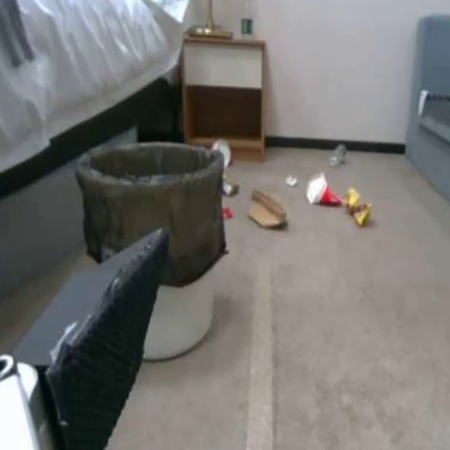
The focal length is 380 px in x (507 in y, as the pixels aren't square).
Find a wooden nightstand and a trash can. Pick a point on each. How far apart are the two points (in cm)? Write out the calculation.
Wooden nightstand: at (223, 70), depth ≈ 169.9 cm
Trash can: at (142, 188), depth ≈ 55.9 cm
Gap across the image ≈ 51.2 cm
Depth gap = 169.9 − 55.9 = 114.0 cm
Total distance = √(gap across the image² + depth gap²) = √(51.2² + 114.0²) = 125.0 cm
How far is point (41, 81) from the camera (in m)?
0.738
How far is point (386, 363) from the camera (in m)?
0.695
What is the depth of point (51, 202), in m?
0.917
